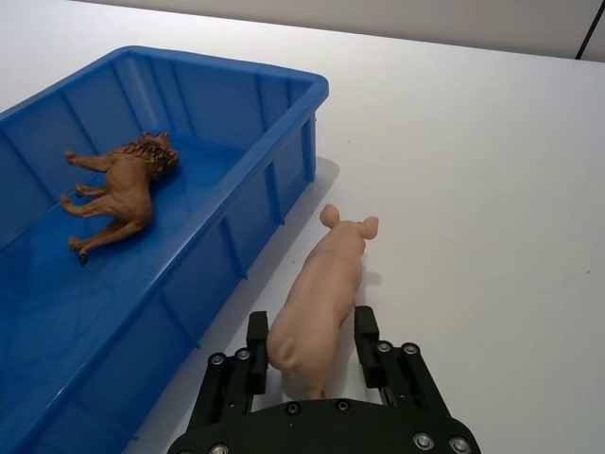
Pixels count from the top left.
**depth of the box at (237, 66)
(1) 172 millimetres (2) 254 millimetres**
2

**depth of pixel (517, 156)
(1) 284 millimetres (2) 31 millimetres (3) 65 millimetres (4) 135 millimetres**
1

**depth of pixel (452, 229)
(1) 374 millimetres (2) 239 millimetres**
2

